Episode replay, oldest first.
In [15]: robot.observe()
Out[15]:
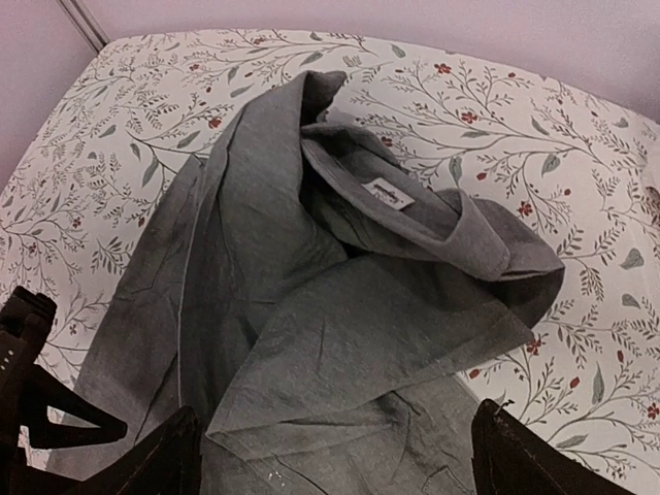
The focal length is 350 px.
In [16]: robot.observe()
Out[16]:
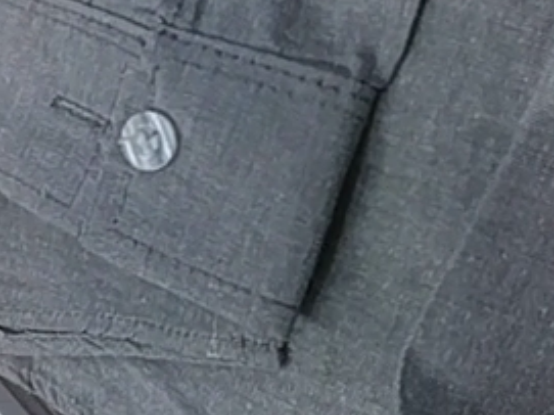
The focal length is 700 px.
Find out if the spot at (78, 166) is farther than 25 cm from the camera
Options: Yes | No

No

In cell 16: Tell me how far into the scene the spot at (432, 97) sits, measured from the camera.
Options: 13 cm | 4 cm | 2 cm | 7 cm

13 cm

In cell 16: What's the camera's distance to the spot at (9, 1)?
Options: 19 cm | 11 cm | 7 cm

19 cm

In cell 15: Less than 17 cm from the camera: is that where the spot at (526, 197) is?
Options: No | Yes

No

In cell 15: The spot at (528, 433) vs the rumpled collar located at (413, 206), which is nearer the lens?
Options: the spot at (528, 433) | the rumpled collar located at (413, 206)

the spot at (528, 433)

